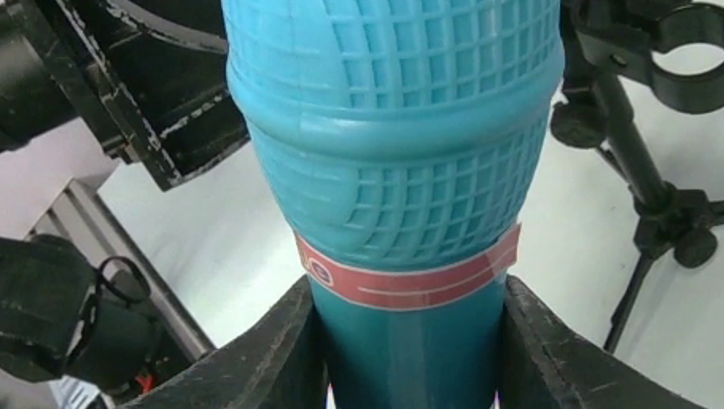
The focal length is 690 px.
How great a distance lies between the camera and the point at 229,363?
0.313 feet

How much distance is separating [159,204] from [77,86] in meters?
0.404

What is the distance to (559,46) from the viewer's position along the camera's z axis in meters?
0.088

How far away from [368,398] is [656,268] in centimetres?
28.4

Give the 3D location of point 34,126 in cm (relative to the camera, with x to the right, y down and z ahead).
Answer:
(-14.0, -3.4, 30.6)

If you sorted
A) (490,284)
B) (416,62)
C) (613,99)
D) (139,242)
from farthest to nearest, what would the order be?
(139,242) > (613,99) > (490,284) > (416,62)

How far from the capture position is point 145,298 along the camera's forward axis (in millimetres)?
584

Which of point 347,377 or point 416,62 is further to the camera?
point 347,377

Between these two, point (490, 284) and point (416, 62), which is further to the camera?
point (490, 284)

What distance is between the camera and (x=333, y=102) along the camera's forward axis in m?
0.081

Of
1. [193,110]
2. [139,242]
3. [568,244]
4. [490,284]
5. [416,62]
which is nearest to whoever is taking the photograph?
[416,62]

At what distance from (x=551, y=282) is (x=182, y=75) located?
23.2 cm

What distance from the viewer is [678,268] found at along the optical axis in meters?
0.349

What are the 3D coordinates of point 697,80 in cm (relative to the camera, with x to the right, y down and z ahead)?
(9.9, -3.7, 19.4)

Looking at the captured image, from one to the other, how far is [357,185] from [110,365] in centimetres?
48.0

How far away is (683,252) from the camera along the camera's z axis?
31.8 centimetres

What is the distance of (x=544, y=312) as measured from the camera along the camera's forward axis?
0.380 feet

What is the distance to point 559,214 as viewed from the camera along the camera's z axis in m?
0.408

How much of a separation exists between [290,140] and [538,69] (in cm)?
3.2

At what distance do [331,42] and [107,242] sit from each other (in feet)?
2.161

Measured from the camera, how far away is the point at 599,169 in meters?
0.408

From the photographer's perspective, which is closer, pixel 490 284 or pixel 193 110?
pixel 490 284

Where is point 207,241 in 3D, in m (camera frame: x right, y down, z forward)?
(-0.132, 0.032, 0.602)
